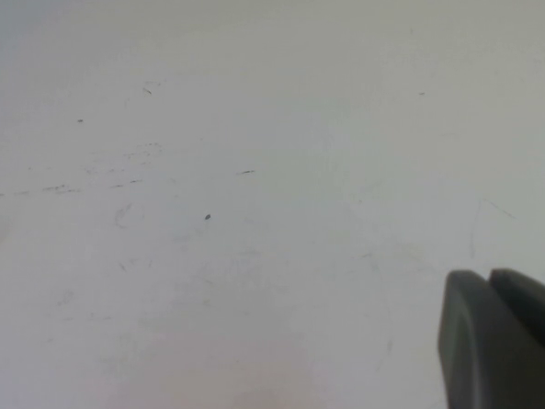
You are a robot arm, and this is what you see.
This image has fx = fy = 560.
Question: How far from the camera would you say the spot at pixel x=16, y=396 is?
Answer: Somewhere near 28.8 cm.

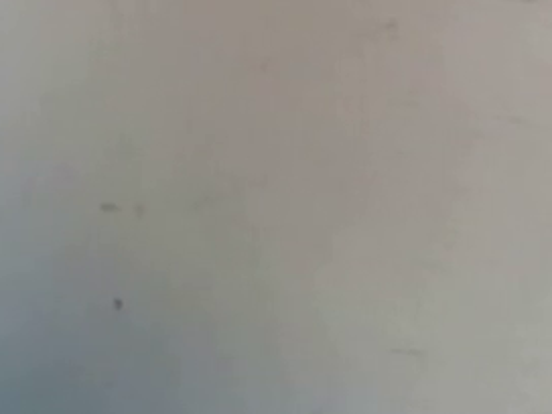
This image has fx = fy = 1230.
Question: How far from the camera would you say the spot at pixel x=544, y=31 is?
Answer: Somewhere near 29.6 cm.

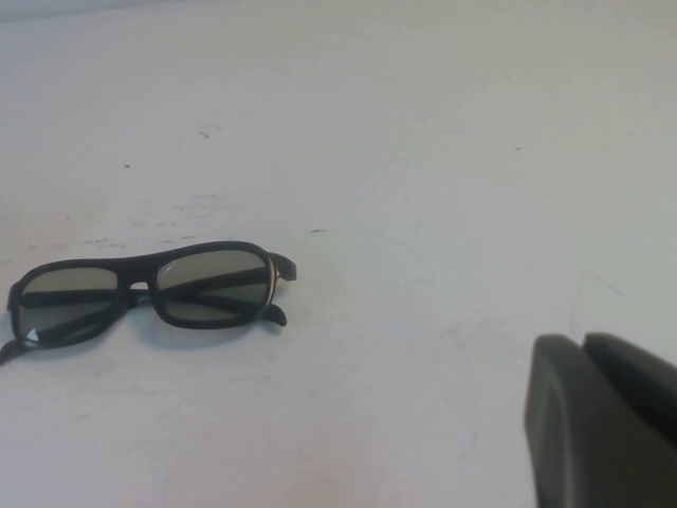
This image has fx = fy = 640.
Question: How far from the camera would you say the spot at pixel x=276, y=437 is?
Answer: Somewhere near 29.1 cm.

